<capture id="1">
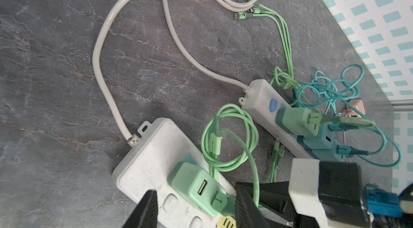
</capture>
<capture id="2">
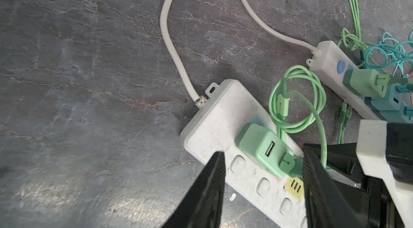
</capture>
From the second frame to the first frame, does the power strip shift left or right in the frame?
left

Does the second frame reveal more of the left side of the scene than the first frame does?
yes

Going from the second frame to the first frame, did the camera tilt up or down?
up

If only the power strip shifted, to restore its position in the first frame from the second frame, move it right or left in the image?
left

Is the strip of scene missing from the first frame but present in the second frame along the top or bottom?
bottom

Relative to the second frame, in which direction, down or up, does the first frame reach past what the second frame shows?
up

